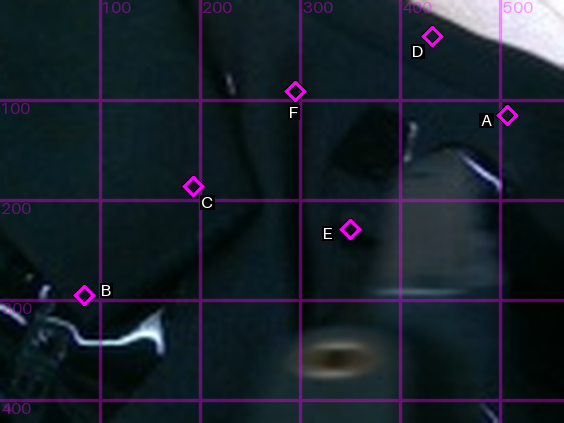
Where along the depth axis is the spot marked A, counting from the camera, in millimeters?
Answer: roughly 152 mm
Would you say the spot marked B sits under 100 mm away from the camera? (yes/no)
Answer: no
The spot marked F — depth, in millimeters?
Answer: roughly 166 mm
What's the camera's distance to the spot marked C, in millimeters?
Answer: roughly 162 mm
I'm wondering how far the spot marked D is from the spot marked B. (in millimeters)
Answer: roughly 77 mm
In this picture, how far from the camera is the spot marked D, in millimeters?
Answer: roughly 158 mm
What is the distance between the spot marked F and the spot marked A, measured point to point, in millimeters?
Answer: roughly 41 mm
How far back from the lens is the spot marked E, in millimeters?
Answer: roughly 157 mm
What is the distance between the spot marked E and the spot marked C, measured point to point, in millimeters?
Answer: roughly 30 mm
